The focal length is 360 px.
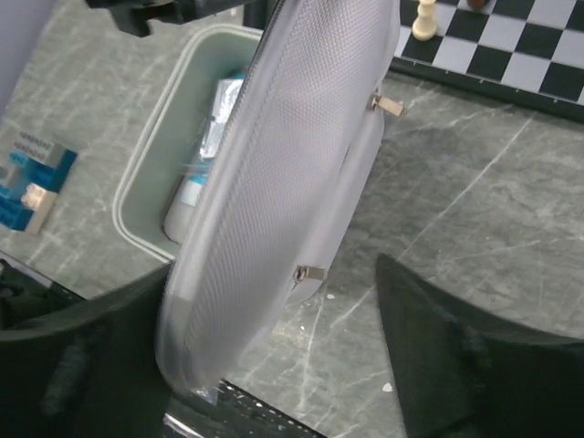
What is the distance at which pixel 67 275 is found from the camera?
48.3 centimetres

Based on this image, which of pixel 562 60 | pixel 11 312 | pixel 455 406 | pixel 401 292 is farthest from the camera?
pixel 11 312

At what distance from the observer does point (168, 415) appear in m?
0.41

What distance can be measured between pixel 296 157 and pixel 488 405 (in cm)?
8.3

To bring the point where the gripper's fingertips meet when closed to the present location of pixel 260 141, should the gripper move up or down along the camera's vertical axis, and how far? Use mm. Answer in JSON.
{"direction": "up", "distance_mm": 41}

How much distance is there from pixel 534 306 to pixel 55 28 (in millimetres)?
763

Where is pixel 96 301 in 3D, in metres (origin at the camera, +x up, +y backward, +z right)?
(-0.022, -0.093, -0.053)

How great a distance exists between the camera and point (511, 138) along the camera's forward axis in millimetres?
369

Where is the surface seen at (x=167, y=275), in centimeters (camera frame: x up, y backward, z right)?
(-1.9, -11.5, -4.2)

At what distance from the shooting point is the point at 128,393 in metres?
0.09

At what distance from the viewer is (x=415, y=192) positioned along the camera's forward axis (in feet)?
1.26

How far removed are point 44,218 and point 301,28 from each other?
1.772 feet

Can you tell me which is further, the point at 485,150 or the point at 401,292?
the point at 485,150

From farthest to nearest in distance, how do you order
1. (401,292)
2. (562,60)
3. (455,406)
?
(562,60) → (401,292) → (455,406)

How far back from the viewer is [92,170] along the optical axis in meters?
0.50

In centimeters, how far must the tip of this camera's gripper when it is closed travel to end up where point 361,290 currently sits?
25.1

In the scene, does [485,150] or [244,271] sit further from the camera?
[485,150]

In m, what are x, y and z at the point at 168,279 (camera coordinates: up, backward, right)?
(-0.019, -0.108, -0.039)

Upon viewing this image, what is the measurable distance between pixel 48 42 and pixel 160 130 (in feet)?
1.17

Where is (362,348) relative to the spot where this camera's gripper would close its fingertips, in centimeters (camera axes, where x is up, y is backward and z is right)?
(-11.8, -22.3, 7.2)

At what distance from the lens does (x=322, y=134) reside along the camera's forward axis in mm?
124

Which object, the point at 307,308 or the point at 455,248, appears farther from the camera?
the point at 307,308

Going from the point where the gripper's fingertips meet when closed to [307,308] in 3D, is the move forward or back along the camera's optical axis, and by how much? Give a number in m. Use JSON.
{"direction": "forward", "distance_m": 0.244}

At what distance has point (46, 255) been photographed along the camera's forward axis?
0.50m

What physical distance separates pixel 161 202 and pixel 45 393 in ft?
1.32

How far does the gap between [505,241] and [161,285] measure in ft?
1.15

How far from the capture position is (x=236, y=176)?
10.2cm
